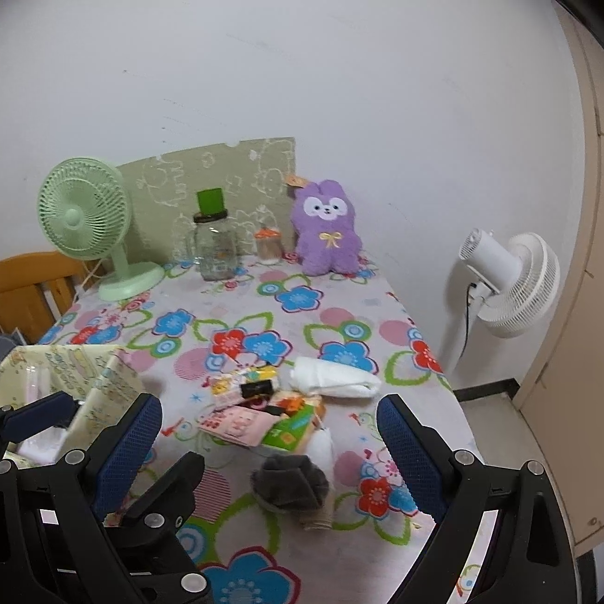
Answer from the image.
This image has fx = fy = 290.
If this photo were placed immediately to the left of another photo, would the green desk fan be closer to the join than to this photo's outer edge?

no

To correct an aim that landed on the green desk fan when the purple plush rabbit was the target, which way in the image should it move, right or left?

right

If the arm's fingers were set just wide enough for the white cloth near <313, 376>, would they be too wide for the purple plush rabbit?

no

